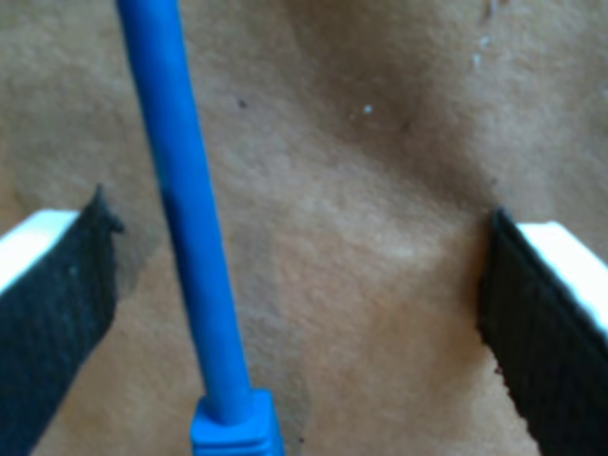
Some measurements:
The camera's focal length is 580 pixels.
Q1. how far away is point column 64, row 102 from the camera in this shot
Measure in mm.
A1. The depth is 89 millimeters.

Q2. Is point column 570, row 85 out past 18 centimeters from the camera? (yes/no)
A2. No

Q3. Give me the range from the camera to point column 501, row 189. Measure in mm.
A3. 90 millimeters.

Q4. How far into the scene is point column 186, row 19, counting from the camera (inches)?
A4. I'd say 3.3 inches.

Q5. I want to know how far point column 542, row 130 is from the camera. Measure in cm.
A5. It's roughly 8.6 centimeters from the lens.

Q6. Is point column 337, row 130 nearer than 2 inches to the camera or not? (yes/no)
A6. No

